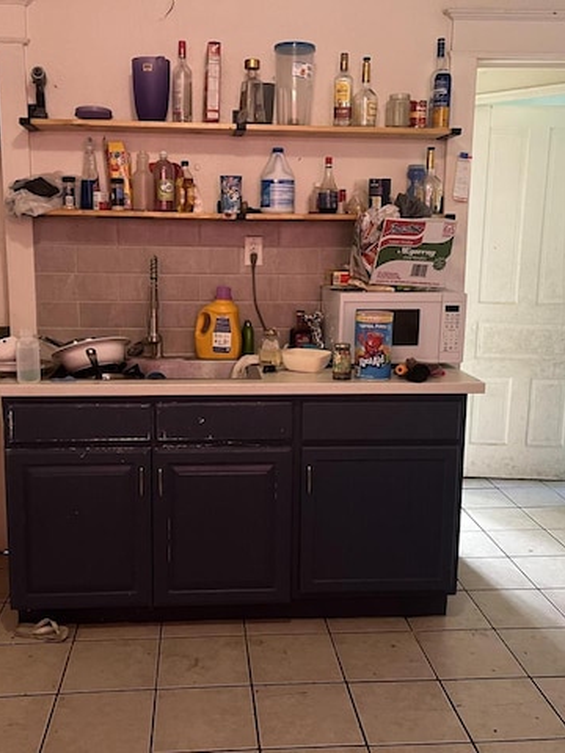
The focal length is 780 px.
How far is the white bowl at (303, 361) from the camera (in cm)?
282.0
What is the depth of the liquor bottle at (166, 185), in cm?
294.5
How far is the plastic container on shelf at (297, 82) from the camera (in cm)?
297.3
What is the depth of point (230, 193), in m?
2.961
